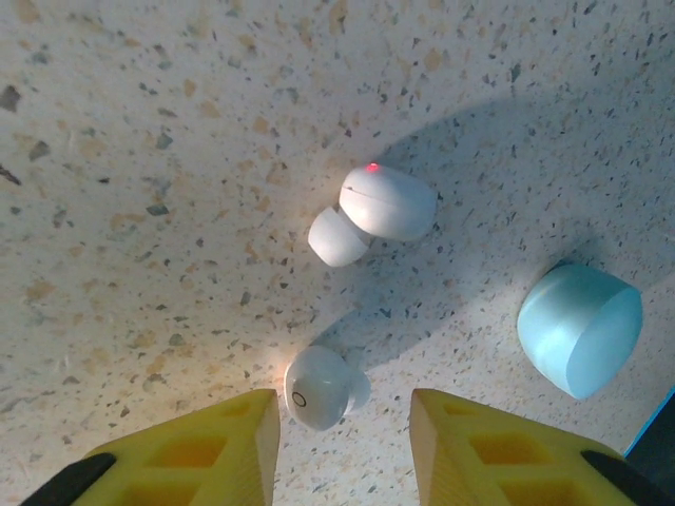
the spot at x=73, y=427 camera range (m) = 0.079
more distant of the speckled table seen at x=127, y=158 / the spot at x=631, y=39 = spot at x=631, y=39
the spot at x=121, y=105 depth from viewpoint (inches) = 2.4
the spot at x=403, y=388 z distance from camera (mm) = 133
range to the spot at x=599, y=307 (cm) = 12.9
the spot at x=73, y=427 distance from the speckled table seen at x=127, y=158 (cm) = 5.4
